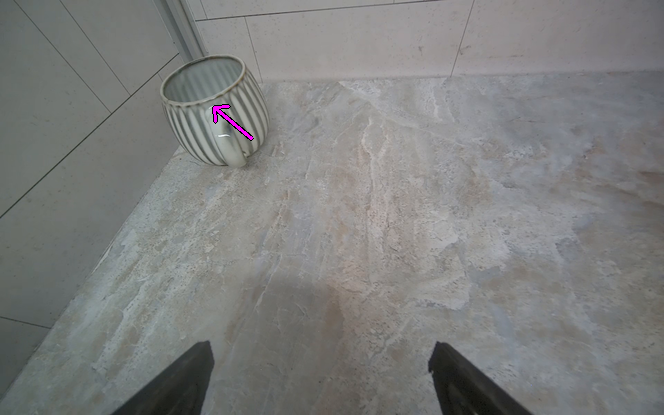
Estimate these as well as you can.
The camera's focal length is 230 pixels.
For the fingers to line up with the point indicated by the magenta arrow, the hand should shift 9.5 cm left.
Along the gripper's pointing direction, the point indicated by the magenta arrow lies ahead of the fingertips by 16.3 cm.
